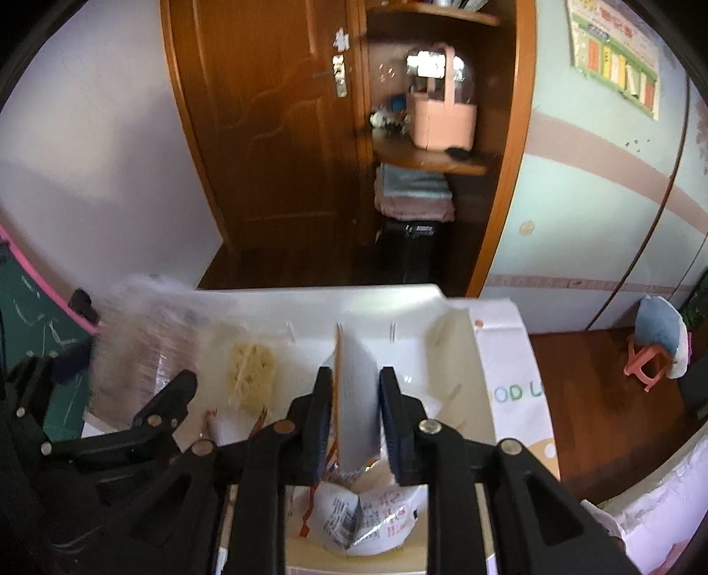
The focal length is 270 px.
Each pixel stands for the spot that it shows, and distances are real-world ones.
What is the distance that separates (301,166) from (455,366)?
3.963 ft

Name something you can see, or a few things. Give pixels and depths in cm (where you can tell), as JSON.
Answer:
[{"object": "patterned table cover", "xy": [513, 389], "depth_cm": 26.1}, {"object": "small stool", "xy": [651, 350]}, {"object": "noodle-like snack", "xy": [250, 372], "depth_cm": 26.9}]

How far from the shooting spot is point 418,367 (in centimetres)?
29.3

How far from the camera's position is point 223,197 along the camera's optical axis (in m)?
1.279

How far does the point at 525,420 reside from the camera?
0.236 meters

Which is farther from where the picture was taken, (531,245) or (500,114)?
(531,245)

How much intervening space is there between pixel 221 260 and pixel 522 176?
152.1cm

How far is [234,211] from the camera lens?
1.354 meters

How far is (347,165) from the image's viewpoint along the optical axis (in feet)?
3.744

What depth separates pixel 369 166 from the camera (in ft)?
3.735

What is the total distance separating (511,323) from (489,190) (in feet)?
1.425

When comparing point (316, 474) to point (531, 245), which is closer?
point (316, 474)

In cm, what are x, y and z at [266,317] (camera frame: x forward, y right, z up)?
(29.0, -9.8, -1.5)

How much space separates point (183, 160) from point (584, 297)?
6.347 ft

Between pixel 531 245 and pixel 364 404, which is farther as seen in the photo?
pixel 531 245

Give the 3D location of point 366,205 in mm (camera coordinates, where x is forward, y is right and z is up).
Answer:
(1298, 58, 501)

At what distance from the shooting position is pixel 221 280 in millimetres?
1385

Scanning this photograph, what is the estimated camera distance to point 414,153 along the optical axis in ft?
2.089
